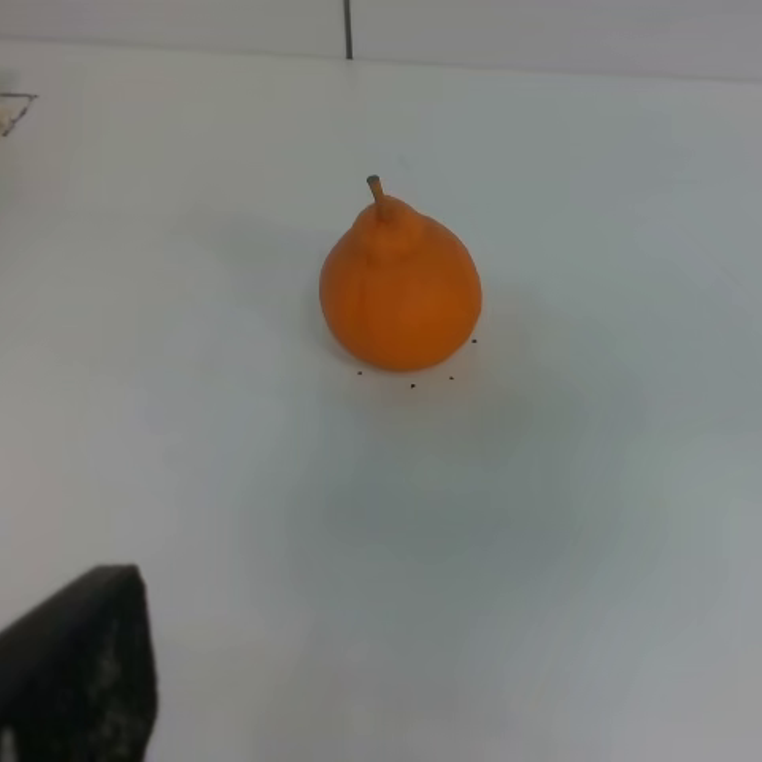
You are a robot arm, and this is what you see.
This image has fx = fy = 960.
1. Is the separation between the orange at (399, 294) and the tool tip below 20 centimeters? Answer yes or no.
no
